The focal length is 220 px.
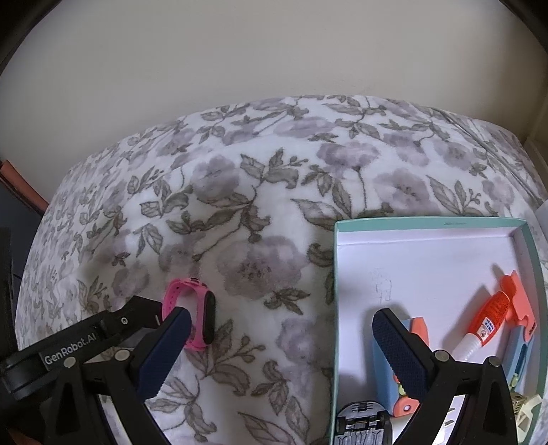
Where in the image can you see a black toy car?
[362,428]

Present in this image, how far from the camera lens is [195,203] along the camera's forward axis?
0.779 ft

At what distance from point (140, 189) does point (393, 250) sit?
0.336m

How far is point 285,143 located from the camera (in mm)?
257

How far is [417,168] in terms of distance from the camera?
20.4 centimetres

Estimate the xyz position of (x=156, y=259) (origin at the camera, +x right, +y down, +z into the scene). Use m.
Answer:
(-0.129, 0.038, 0.213)

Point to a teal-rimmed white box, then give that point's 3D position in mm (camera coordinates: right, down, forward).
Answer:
(437, 221), at (134, -4, 145)

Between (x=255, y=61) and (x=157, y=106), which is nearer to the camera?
(x=255, y=61)

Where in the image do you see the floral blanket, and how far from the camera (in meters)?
(258, 207), 0.216 meters

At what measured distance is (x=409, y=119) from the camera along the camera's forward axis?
25.1 cm

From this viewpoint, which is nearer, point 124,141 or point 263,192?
point 263,192

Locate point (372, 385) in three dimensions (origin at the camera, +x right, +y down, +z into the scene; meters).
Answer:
(0.071, 0.115, 0.113)

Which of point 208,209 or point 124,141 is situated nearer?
point 208,209

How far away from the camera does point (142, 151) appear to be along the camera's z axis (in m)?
0.348

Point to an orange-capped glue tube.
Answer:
[486,318]

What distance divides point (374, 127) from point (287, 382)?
0.981 ft

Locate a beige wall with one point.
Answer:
[276, 47]

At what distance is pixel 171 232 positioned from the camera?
226 mm

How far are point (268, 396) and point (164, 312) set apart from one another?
0.114 meters

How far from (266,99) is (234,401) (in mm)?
405

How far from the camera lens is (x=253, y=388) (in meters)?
0.133

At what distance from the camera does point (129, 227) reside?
9.86 inches
